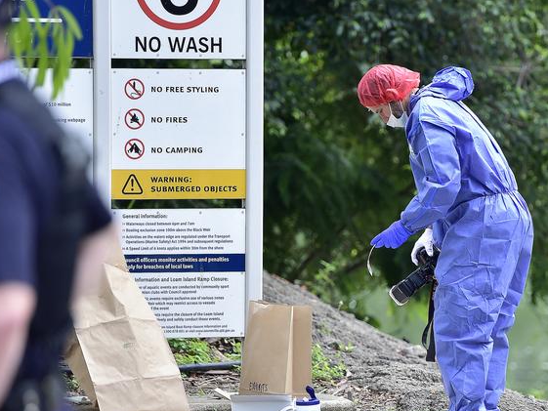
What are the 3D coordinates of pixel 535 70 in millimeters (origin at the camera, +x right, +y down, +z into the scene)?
(2384, -1227, 21375)

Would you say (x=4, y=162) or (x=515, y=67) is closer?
(x=4, y=162)

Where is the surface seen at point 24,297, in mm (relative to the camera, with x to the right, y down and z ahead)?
(-409, 151, 3856)

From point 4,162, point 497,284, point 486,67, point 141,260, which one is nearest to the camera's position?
point 4,162

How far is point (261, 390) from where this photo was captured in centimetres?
1052

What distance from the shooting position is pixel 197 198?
12.5 metres

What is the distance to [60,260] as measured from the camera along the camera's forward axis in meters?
4.19

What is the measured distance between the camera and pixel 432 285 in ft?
39.1

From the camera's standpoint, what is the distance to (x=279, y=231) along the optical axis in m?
22.5

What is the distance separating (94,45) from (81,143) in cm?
814

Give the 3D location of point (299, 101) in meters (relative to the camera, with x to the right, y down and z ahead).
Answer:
(0.24, -0.98, 21.95)

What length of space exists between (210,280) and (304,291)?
660cm

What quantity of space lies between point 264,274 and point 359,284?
5.71 metres

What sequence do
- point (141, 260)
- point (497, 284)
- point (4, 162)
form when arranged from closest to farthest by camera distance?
point (4, 162) → point (497, 284) → point (141, 260)

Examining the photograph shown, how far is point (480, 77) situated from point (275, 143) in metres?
2.08

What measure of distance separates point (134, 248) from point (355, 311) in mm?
10268

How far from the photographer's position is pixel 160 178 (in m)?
12.5

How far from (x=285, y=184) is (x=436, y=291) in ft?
34.4

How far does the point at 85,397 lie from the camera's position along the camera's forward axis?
11264 millimetres

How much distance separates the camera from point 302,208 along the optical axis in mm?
21952

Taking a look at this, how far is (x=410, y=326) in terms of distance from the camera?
1251 inches

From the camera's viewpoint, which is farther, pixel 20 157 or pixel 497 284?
pixel 497 284

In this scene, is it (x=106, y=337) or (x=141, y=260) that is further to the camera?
(x=141, y=260)
